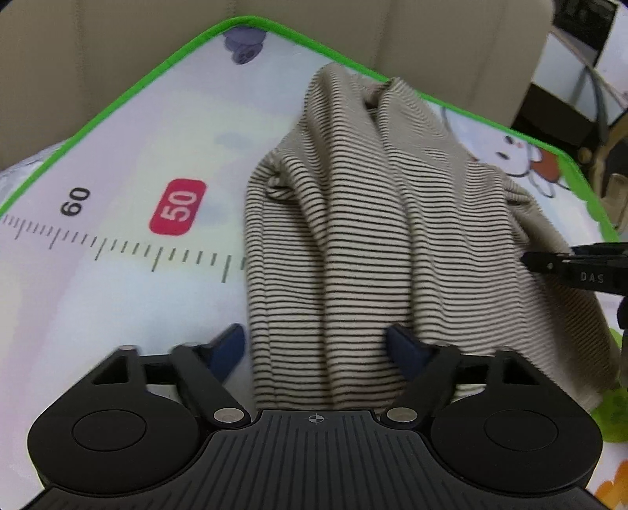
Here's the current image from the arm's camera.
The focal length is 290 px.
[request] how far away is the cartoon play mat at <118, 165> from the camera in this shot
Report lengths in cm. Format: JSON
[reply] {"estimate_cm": 21.5}
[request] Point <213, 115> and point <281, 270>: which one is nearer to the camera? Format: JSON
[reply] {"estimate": "point <281, 270>"}
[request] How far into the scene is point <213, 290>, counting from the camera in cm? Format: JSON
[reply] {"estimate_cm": 17.8}
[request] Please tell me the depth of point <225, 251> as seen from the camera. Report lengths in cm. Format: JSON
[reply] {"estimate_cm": 19.5}
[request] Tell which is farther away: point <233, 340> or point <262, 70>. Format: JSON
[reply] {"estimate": "point <262, 70>"}
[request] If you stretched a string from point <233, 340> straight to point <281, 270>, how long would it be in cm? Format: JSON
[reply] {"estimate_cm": 5.7}
